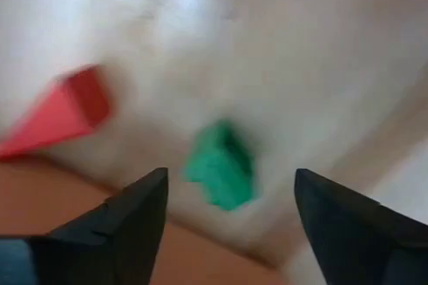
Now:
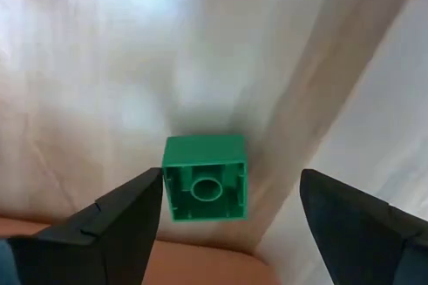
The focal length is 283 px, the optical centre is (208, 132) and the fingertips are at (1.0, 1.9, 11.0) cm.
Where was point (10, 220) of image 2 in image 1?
[88, 184]
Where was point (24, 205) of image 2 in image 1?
[105, 175]
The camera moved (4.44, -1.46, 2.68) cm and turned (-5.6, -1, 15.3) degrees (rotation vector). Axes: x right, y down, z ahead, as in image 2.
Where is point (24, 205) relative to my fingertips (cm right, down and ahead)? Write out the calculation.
Same point in image 1: (105, 175)
Lens distortion: small
With the camera's turn undone = (105, 175) rotated by (5.6, 1, -15.3) degrees = (123, 172)
Parallax in x = 123 - 24 = 99 px
Pixels from centre = 123 - 208 = -85 px
Depth = (focal length * move right - pixels from centre * move ahead) / parallax = (283 * 4.44 - (-85) * 2.68) / 99 = (1256.52 - (-227.8)) / 99 = 1484.32 / 99 = 15.0 cm
Right of the camera = (x - centre x) * depth / focal length = (24 - 208) * 15.0 / 283 = -9.8 cm
Down from the camera = (y - centre y) * depth / focal length = (205 - 132) * 15.0 / 283 = 3.9 cm
Offset = (right, down, depth) - fingertips = (-9.8, 3.9, 15.0) - (1.0, 1.9, 11.0) = (-10.8, 2.0, 4.0) cm
Would the fingertips close on that exact spot? no
